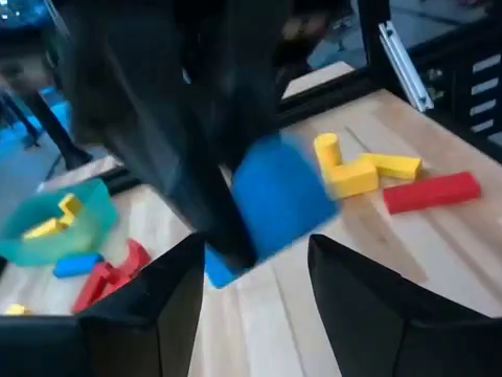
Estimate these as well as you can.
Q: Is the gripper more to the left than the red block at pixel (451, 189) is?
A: Yes
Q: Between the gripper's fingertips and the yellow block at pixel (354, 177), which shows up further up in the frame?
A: The yellow block at pixel (354, 177)
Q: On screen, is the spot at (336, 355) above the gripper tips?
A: No
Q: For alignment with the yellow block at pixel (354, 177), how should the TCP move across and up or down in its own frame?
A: Right 13.9 centimetres, then down 6.6 centimetres
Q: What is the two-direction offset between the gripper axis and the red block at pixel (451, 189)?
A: Right 22.3 centimetres, then down 6.2 centimetres
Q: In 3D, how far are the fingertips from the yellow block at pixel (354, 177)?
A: 32.7 centimetres
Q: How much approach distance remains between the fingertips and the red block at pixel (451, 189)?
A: 23.6 centimetres
